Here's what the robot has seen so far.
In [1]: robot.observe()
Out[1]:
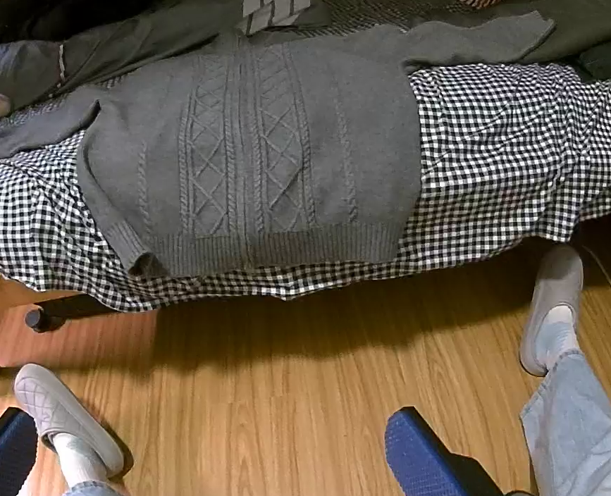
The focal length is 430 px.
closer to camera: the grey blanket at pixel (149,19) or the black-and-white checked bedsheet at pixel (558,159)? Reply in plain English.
The black-and-white checked bedsheet is in front.
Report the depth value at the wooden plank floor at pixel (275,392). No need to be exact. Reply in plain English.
About 829 mm.
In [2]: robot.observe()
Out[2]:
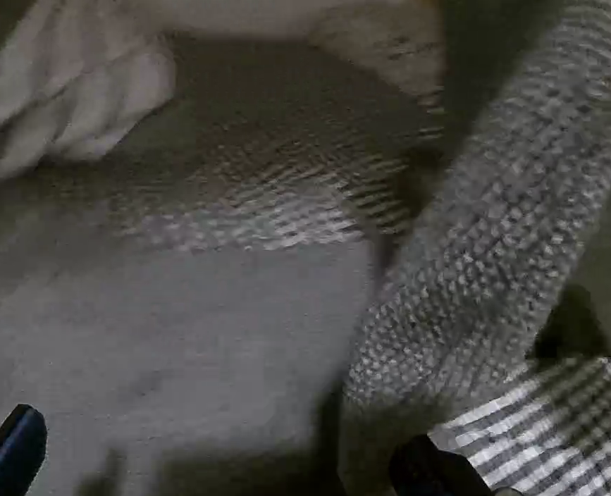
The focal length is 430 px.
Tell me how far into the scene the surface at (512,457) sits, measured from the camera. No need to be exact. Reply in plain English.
Its depth is about 187 mm.
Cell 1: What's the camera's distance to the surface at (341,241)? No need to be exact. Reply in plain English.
Somewhere near 607 mm.
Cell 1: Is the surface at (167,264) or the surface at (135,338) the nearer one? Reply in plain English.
The surface at (167,264) is closer.
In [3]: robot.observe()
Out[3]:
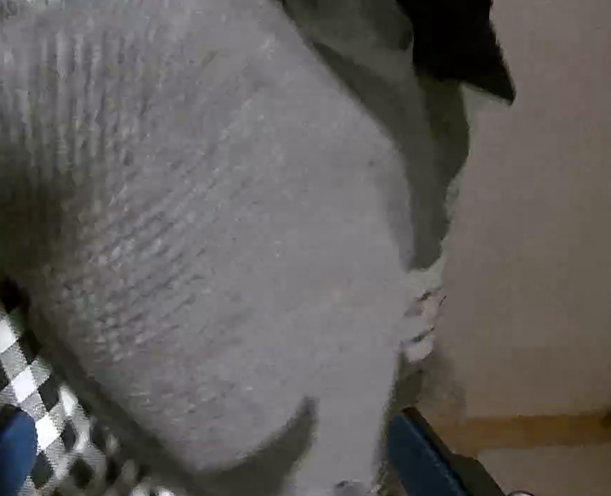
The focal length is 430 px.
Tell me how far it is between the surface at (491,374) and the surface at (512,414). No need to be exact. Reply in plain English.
It comes to 239 mm.
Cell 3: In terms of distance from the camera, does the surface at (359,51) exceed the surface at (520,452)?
No
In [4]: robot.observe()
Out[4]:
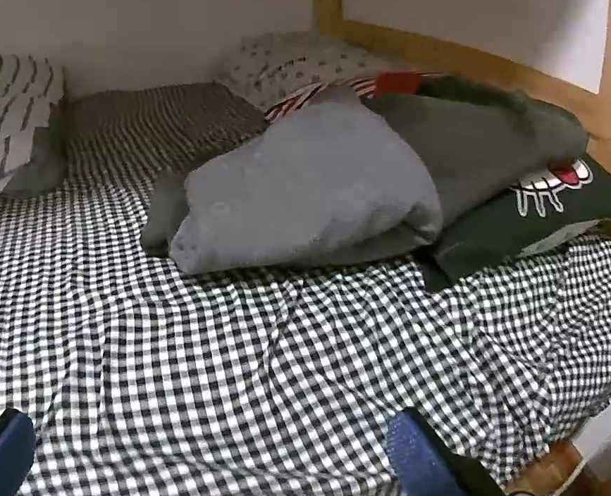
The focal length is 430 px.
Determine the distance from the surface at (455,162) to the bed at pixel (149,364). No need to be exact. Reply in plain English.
Around 414 mm.
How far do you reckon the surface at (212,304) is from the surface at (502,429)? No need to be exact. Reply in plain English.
The distance is about 324 mm.
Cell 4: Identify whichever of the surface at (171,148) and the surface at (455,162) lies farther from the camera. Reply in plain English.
The surface at (171,148) is more distant.
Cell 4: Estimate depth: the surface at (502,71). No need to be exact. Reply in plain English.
About 933 mm.
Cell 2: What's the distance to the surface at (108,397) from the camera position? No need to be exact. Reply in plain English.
It's roughly 165 mm from the lens.
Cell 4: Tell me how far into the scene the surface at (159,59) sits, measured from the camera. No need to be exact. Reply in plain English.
It's roughly 1270 mm from the lens.
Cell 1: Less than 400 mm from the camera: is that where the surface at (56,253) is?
No
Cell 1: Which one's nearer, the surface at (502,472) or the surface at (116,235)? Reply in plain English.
The surface at (116,235) sits closer.
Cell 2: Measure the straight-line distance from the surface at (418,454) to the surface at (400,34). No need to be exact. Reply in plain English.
That's roughly 952 mm.
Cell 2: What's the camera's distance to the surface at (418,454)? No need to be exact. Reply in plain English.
I'd estimate 91 mm.
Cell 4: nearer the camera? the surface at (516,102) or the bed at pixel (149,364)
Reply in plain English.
I'd say the bed at pixel (149,364).
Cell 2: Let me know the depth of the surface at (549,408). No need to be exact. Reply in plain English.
It's 215 mm away.
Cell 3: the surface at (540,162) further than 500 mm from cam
Yes
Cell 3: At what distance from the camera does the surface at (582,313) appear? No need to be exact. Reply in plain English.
1274 mm or so.
